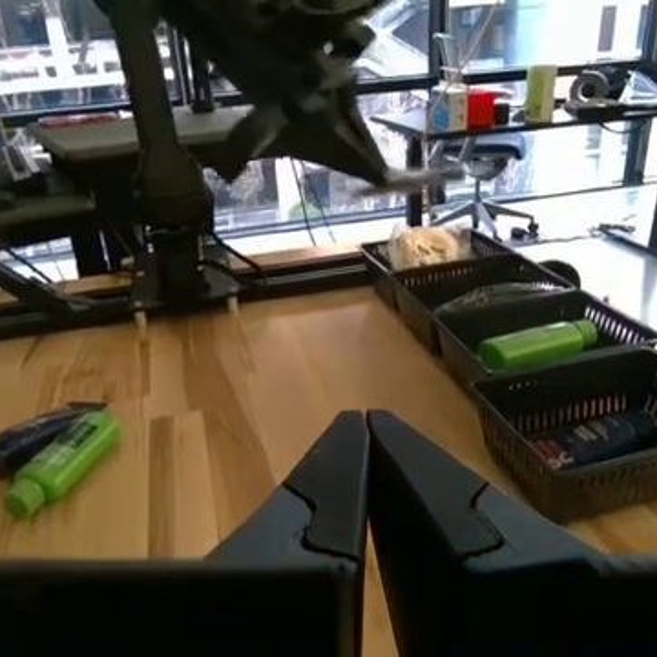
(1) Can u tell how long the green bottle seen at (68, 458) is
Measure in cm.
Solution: 9.7
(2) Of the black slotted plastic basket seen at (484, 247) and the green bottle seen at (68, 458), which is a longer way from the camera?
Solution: black slotted plastic basket
